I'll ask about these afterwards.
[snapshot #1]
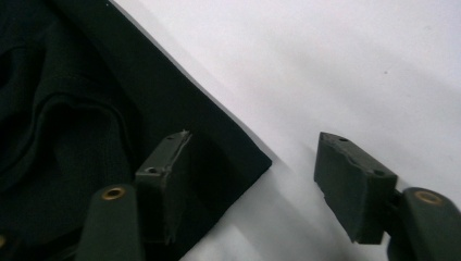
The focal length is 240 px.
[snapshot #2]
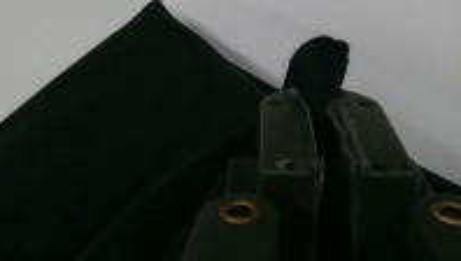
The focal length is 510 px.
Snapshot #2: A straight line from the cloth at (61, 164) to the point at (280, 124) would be 124 mm long.
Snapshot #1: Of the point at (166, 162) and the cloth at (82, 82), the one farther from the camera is the cloth at (82, 82).
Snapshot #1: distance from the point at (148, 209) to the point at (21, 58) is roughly 124 mm
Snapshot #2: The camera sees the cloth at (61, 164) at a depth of 196 mm.
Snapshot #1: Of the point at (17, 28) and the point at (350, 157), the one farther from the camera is the point at (17, 28).
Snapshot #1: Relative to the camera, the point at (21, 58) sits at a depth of 126 mm.
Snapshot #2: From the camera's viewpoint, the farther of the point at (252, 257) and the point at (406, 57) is the point at (406, 57).
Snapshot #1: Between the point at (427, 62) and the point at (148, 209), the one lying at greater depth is the point at (427, 62).
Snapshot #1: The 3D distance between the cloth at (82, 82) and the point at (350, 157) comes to 125 mm.
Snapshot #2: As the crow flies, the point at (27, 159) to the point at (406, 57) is 149 mm.
